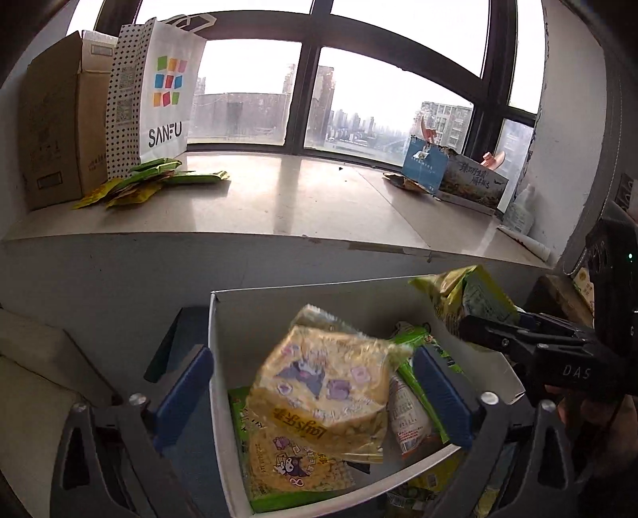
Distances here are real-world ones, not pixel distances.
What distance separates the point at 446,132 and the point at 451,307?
0.941 m

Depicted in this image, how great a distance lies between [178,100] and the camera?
476mm

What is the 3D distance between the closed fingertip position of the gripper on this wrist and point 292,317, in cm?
14.6

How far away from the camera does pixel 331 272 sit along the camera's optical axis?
34.8 cm

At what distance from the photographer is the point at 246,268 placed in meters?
0.323

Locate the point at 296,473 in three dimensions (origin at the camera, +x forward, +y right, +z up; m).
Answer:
(0.163, -0.016, -0.173)

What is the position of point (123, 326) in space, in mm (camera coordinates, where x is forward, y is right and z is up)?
(355, -364, -95)

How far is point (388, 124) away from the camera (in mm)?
726

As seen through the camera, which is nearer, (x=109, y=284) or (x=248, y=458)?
(x=248, y=458)

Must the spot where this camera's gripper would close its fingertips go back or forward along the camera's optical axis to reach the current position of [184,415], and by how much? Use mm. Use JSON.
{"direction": "back", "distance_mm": 56}

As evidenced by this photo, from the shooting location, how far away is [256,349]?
29.0cm

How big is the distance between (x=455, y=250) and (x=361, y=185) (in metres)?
0.279

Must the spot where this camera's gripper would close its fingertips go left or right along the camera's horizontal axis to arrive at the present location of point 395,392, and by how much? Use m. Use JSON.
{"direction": "right", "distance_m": 0.089}

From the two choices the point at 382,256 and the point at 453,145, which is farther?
the point at 453,145

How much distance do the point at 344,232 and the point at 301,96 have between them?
22.73 inches

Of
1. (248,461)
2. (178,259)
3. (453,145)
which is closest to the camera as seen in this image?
(248,461)

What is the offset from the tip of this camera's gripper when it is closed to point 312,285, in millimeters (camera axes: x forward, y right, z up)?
(126, -2, 24)

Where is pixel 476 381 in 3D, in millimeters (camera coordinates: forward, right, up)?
(234, 200, -130)

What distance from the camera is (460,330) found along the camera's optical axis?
0.500 feet

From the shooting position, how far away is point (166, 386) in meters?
0.073

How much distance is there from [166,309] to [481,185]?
2.903 feet

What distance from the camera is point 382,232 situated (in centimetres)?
36.9

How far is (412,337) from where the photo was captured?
0.945ft

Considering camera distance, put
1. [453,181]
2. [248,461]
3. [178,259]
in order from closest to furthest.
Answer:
[248,461], [178,259], [453,181]

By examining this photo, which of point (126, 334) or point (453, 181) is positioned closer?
point (126, 334)

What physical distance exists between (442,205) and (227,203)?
0.551 m

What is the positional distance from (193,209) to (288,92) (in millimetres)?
574
